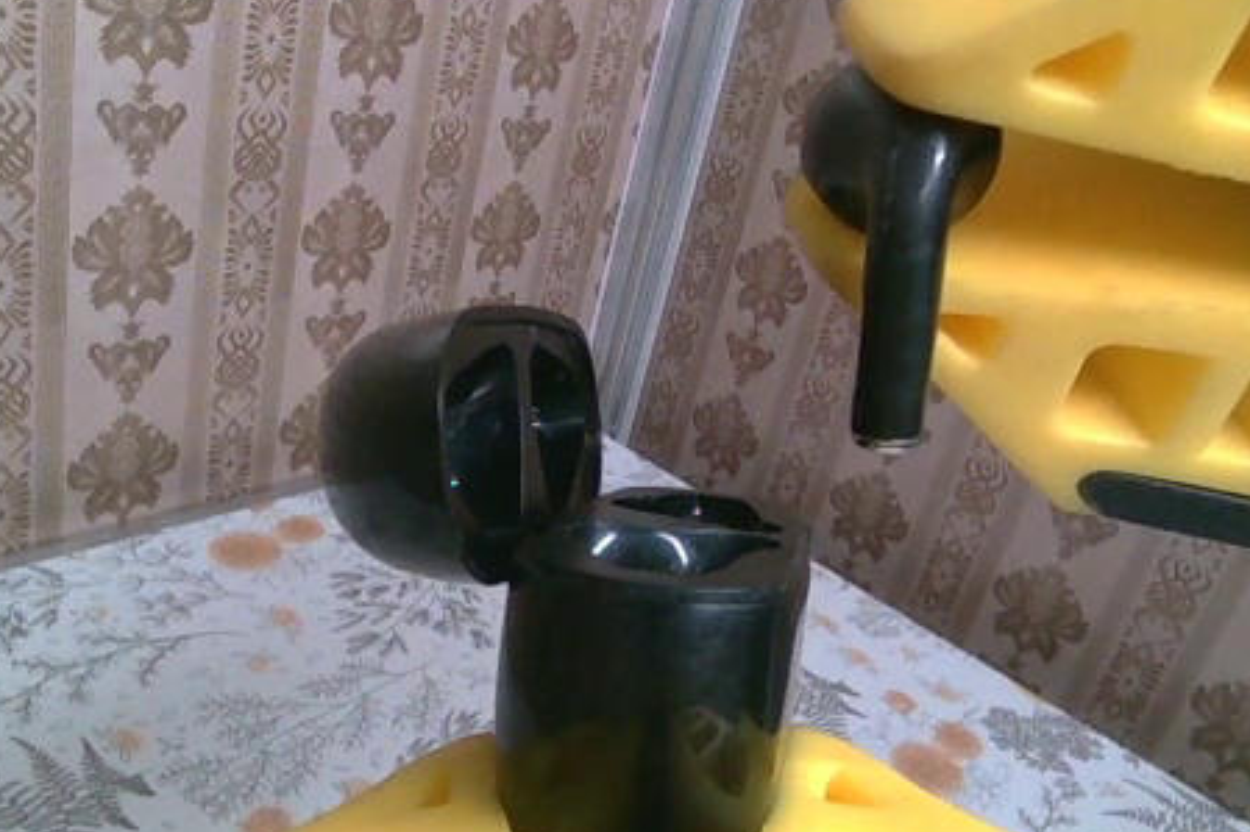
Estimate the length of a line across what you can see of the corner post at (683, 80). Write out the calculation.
Actual size ~ 5.4 cm
Endpoints: (656, 74), (723, 90)
Size in pixels = sqrt((723 - 656)**2 + (90 - 74)**2) = 69 px
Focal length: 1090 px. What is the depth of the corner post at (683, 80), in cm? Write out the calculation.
Distance = focal length * actual size / size in pixels = 1090 * 5.4 / 69 = 85.3 cm
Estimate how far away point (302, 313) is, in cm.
70.2
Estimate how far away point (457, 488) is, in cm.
7.1
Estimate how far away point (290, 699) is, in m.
0.54
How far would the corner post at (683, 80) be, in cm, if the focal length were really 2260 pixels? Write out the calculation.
Distance = focal length * actual size / size in pixels = 2260 * 5.4 / 69 = 176.9 cm
